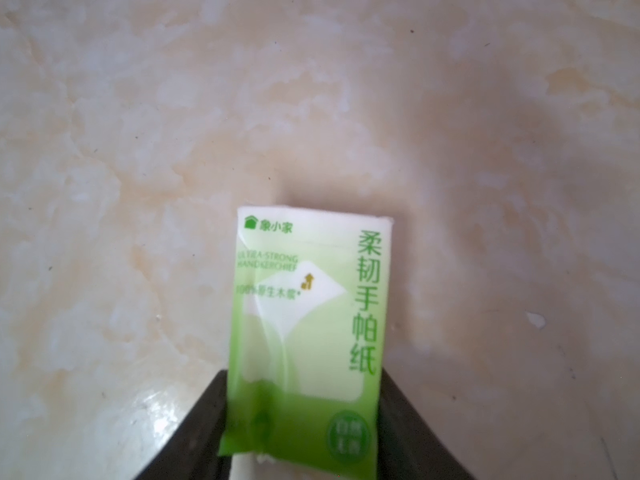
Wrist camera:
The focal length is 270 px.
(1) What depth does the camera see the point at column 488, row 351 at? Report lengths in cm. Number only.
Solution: 10.9
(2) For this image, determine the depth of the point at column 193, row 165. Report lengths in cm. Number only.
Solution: 12.4
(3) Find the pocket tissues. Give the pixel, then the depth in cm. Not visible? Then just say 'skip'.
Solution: column 310, row 316, 7.6 cm
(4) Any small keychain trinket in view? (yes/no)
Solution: No
